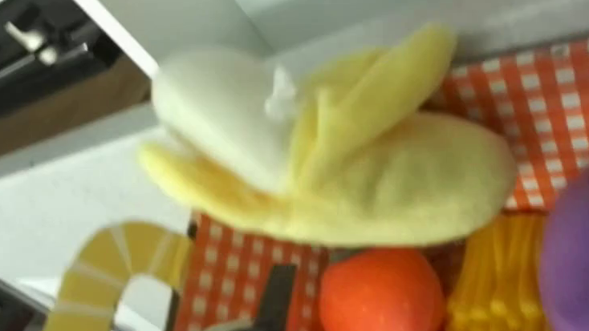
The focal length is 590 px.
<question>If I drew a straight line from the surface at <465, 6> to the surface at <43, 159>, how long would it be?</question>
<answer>Approximately 25.7 cm</answer>
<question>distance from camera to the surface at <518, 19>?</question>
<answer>Approximately 18.7 cm</answer>
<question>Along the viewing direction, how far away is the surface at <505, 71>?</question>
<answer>Approximately 19.3 cm</answer>
